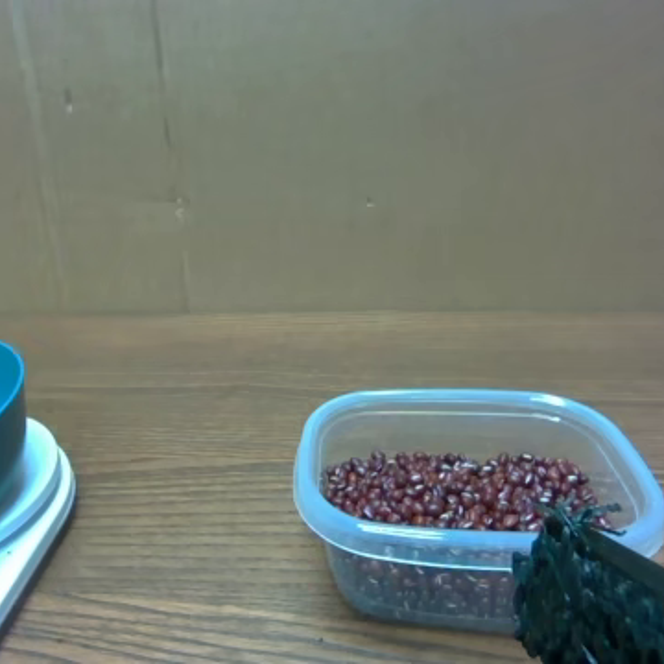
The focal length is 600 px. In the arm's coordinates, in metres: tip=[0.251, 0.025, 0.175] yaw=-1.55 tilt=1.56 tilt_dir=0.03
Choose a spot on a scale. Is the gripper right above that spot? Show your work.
Scale: pixel (13, 535)
Spot straight below the gripper: below the image
Offset right in the image ≈ -0.140 m
Offset up in the image ≈ 0.174 m
Image right, in the arm's axes = (cos(yaw), sin(yaw)) = (cos(-1.55), sin(-1.55)) = (0.021, -1.000)
Image up, in the arm's axes = (-sin(yaw), cos(yaw)) = (1.000, 0.021)
Move = offset right × image right + offset up × image up = -0.140 × (0.021, -1.000) + 0.174 × (1.000, 0.021) = (0.171, 0.144) m
Target = tip + move = (0.251, 0.025) + (0.171, 0.144) = (0.422, 0.169) m
Distance to move = √(0.171² + 0.144²) = 0.224 m
Lined up (within 0.02 m)? 0.224 ≥ 0.02, so no
